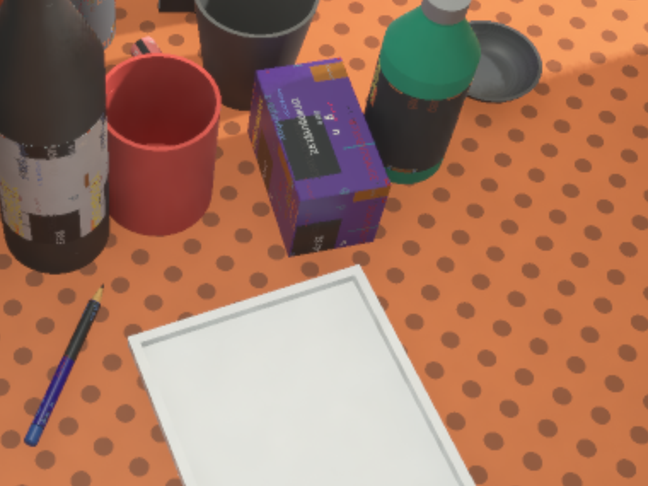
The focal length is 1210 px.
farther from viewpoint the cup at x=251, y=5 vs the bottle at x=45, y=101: cup
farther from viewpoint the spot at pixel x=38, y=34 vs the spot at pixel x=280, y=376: spot at pixel x=280, y=376
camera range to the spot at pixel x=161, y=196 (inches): 32.3
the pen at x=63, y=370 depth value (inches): 31.0
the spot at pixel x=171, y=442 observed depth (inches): 30.3
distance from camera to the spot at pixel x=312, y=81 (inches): 34.0
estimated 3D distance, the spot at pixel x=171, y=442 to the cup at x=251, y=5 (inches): 13.8
